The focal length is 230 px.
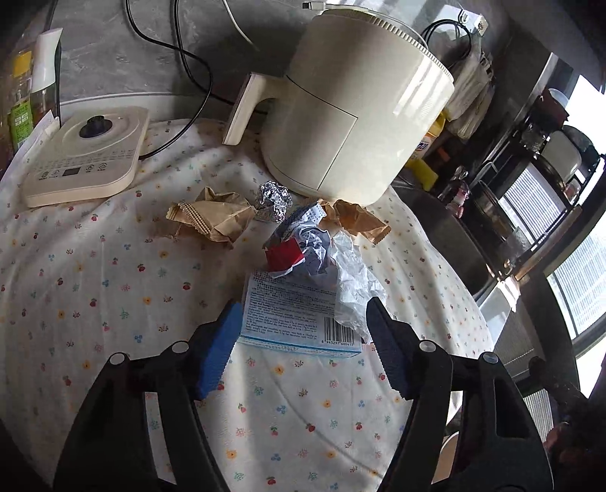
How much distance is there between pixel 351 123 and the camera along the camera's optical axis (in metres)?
0.229

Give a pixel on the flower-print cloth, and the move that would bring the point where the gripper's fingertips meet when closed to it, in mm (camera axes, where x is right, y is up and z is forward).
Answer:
(113,288), offset (-156, -3, 13)

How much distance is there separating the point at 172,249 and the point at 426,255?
340mm

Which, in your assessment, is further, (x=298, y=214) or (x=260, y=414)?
(x=298, y=214)

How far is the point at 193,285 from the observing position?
0.180 metres

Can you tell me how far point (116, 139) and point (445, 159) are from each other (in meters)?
0.844

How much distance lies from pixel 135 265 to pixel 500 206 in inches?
32.59

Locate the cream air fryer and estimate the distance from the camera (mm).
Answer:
[356,113], 220 mm

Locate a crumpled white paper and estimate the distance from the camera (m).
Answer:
(352, 280), 0.187 m

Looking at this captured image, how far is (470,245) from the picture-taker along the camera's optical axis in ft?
1.799

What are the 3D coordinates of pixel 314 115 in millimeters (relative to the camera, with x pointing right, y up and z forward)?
(13, 141, 231)

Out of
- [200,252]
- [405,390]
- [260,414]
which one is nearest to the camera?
[405,390]

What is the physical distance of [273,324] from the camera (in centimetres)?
16.3

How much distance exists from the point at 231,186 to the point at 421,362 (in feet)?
0.864

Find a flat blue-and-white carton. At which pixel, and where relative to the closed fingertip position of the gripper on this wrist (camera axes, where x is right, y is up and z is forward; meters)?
[291,309], offset (-0.008, -0.018, 0.047)

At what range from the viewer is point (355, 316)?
152mm

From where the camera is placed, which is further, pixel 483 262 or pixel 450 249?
pixel 450 249

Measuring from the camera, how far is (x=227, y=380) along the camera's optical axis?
0.137 meters

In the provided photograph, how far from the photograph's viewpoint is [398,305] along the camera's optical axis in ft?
0.849

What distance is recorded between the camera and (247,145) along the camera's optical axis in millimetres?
332

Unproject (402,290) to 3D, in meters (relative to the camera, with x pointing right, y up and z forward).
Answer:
(0.130, -0.063, 0.277)

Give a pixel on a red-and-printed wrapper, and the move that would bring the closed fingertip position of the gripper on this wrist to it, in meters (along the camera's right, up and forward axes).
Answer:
(291,250), offset (-0.008, 0.029, 0.034)
